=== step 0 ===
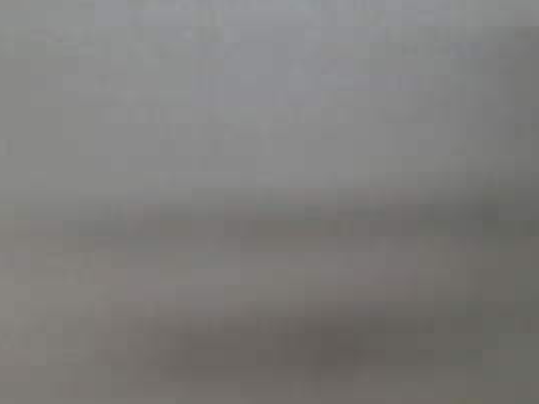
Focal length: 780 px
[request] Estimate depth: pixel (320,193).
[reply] 535 mm
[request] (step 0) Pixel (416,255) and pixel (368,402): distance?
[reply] 112 mm
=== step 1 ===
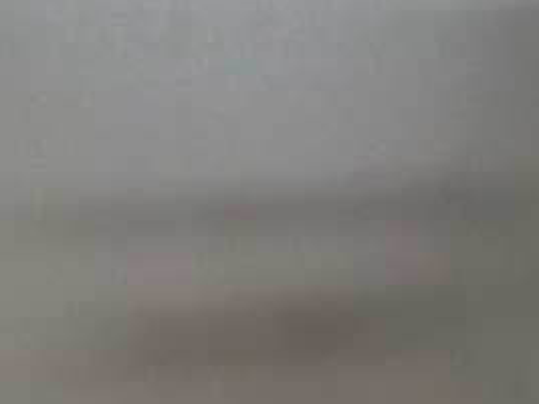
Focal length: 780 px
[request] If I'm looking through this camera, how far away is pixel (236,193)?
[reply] 533 mm
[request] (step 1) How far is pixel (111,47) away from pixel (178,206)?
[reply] 115 mm
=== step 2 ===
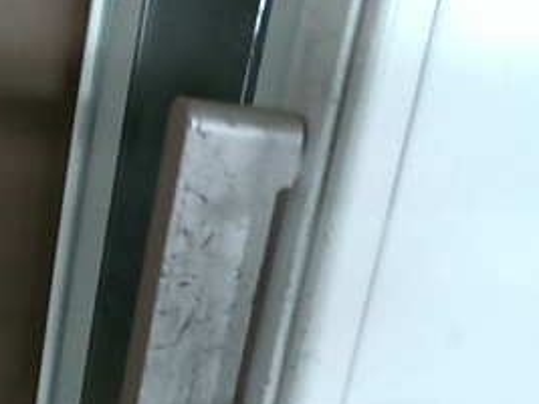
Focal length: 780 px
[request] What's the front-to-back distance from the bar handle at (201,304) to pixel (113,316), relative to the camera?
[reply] 125 mm
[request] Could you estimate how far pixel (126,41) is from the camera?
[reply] 275 mm
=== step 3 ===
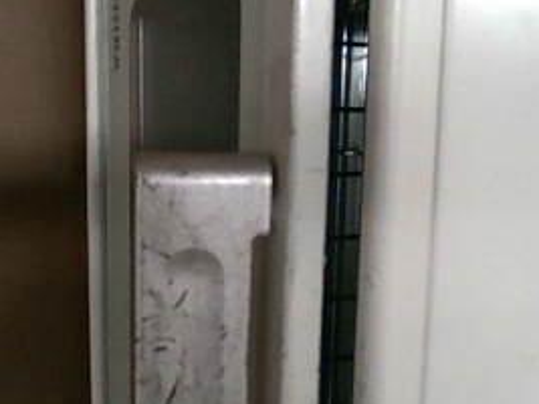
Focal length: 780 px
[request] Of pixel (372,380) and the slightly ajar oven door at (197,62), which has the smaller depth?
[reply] pixel (372,380)
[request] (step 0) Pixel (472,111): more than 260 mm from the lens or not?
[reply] yes
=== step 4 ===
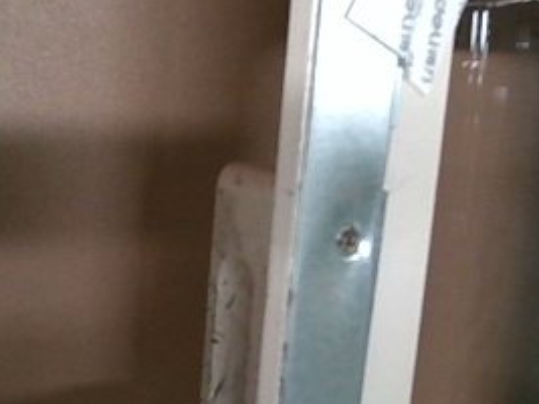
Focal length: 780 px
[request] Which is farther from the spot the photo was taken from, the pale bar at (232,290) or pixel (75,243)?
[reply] pixel (75,243)
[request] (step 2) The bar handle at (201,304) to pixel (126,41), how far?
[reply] 148 mm
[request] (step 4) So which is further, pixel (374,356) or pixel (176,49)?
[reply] pixel (176,49)
